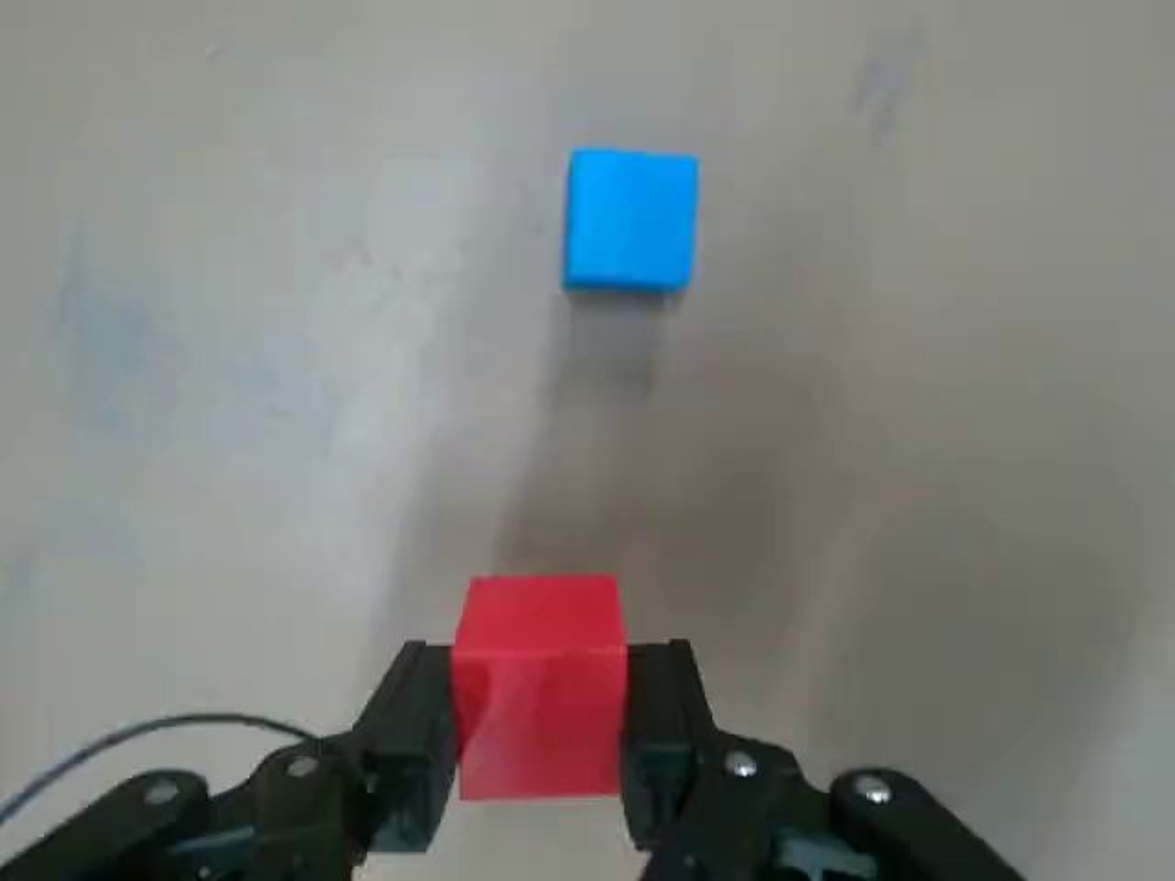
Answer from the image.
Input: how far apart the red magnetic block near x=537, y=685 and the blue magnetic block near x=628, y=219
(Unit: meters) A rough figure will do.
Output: Approximately 0.13m.
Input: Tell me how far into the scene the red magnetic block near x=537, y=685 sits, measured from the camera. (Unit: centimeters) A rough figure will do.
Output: Approximately 13cm.
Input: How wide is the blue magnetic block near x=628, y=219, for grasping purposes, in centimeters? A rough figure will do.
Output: Approximately 4cm.
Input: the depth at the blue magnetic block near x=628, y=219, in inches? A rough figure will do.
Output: Approximately 8in.
